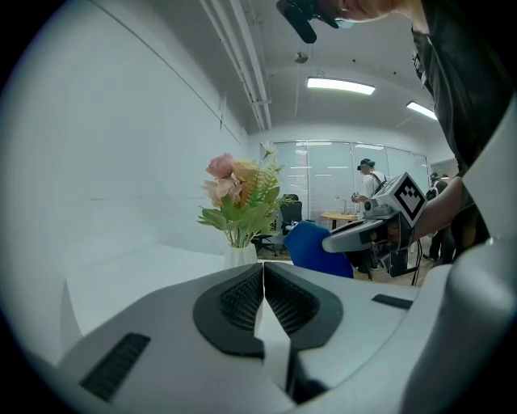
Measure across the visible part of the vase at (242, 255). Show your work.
Physical size ≈ 5.0 cm
Edges: (224, 257), (256, 254)
Apparent size = √((256 - 224)² + (257 - 254)²) = 32 px
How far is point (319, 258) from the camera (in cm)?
15.7
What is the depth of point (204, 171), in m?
1.236
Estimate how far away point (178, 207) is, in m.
0.899
